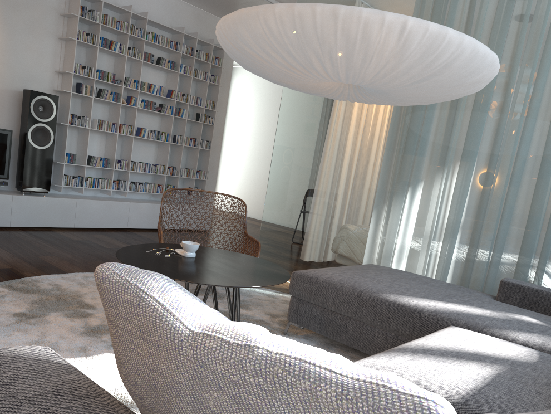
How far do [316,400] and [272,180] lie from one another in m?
4.18

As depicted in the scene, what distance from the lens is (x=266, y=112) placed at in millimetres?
9083

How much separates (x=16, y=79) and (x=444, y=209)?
4.18m

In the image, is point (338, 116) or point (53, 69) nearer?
point (338, 116)

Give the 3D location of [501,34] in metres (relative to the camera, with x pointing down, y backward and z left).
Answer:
(-1.13, -3.33, -1.49)

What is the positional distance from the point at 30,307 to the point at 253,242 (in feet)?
5.06

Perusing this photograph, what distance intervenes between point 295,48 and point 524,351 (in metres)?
1.57

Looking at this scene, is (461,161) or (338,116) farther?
(338,116)

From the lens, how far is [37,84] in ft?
16.6

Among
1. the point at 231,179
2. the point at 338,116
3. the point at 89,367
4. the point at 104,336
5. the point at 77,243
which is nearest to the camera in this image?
the point at 89,367

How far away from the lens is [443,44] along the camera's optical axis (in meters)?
2.06

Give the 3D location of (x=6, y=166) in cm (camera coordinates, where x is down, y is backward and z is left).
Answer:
(-39, -478, 259)

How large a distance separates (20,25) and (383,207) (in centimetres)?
387

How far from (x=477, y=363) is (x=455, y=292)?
1.22 meters

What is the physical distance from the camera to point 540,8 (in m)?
3.19

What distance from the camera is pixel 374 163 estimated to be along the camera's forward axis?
12.8ft

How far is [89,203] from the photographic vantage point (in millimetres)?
5306

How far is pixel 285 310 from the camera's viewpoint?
11.2ft

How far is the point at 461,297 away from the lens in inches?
107

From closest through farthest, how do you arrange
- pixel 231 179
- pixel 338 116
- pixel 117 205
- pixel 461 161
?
1. pixel 461 161
2. pixel 338 116
3. pixel 117 205
4. pixel 231 179

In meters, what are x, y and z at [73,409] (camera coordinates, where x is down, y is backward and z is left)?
(0.25, -0.58, 0.25)

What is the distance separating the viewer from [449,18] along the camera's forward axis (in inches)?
140
